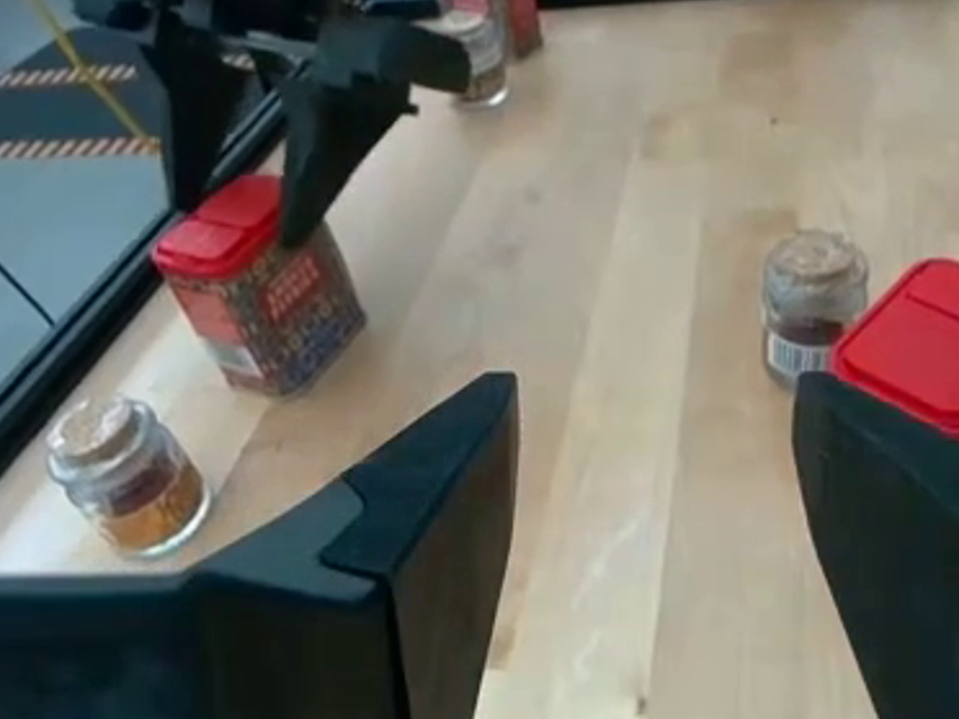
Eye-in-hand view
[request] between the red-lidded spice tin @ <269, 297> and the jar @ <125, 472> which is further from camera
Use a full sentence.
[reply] Of the red-lidded spice tin @ <269, 297> and the jar @ <125, 472>, the one sitting further away is the red-lidded spice tin.
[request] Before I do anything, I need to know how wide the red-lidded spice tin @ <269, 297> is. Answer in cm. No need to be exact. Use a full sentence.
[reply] Width-wise, the red-lidded spice tin @ <269, 297> comes in at 7 cm.
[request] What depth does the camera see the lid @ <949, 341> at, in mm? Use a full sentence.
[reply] The lid @ <949, 341> is at a depth of 240 mm.
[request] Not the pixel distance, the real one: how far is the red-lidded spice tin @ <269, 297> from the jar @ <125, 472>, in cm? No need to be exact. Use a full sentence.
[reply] Between the red-lidded spice tin @ <269, 297> and the jar @ <125, 472>, the distance is 9 cm.
